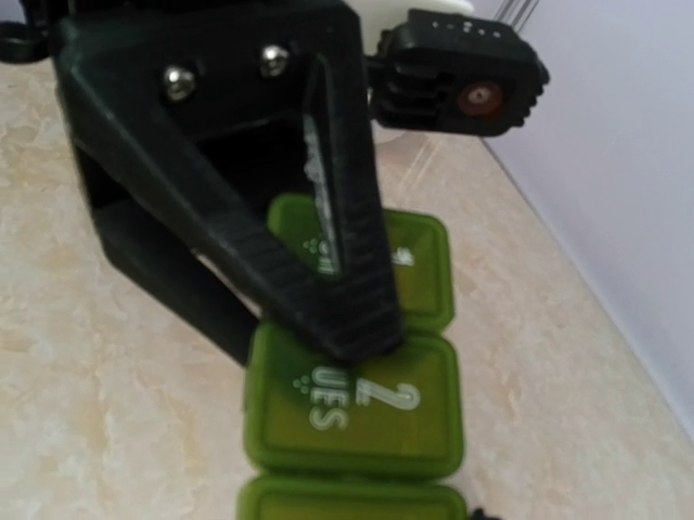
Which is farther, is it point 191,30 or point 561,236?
point 561,236

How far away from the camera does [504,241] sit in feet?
1.944

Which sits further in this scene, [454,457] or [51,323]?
[51,323]

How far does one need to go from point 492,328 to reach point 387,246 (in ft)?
1.296

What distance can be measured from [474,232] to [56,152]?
41.0cm

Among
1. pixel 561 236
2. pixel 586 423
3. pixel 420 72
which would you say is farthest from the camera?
pixel 561 236

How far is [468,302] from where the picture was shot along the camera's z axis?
0.489 m

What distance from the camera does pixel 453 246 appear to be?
541mm

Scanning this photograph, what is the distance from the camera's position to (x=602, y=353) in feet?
1.704

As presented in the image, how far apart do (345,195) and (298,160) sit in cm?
5.7

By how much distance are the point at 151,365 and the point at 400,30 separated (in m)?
0.252

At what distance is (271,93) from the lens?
0.382 feet

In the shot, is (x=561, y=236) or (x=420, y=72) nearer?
(x=420, y=72)

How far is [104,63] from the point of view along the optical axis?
3.72 inches

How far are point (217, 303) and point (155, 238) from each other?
0.024 meters

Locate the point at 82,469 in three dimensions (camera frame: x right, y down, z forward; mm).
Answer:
(-135, 109, 262)

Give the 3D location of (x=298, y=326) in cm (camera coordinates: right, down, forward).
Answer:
(-0.7, 1.2, 9.6)

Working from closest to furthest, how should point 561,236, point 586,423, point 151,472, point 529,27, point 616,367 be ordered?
1. point 151,472
2. point 586,423
3. point 616,367
4. point 561,236
5. point 529,27

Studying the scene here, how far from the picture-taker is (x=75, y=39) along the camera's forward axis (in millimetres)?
95

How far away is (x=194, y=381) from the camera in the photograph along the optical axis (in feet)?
1.072

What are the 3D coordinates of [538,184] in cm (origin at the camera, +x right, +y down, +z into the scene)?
(26.8, -10.3, 72.5)

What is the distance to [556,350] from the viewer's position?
1.618ft

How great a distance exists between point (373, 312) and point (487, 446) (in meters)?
0.323
